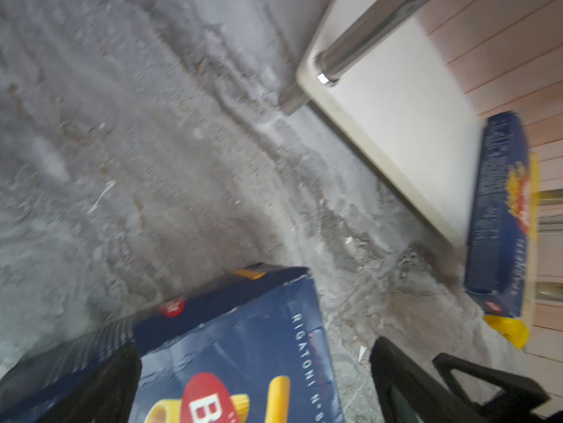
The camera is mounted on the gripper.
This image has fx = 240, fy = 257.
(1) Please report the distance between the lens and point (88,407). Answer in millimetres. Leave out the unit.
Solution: 57
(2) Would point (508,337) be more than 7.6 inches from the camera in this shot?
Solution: yes
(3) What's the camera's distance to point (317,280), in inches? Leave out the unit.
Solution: 11.0
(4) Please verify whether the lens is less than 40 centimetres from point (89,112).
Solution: yes
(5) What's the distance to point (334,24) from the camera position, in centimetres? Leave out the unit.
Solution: 23.8
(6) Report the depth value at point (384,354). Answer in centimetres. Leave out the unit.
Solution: 9.0
